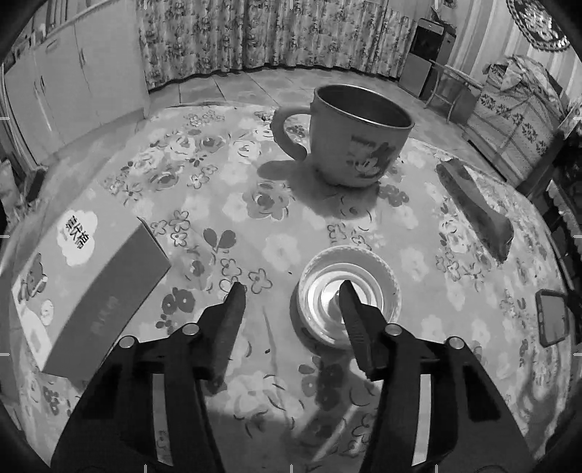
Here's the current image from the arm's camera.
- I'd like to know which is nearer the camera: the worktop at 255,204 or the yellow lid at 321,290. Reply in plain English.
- The yellow lid is closer.
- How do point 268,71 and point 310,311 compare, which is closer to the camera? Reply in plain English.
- Point 310,311 is closest.
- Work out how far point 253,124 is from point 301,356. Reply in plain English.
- approx 22.5 cm
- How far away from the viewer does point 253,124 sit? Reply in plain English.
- Its depth is about 22.6 cm.
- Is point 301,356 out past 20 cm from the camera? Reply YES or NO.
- NO
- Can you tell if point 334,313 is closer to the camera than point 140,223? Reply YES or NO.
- NO
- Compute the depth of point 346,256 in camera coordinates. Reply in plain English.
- Somewhere near 13.2 cm.
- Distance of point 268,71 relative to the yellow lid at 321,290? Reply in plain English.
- roughly 218.8 cm
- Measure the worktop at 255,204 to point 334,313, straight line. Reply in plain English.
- My estimate is 9.4 cm.
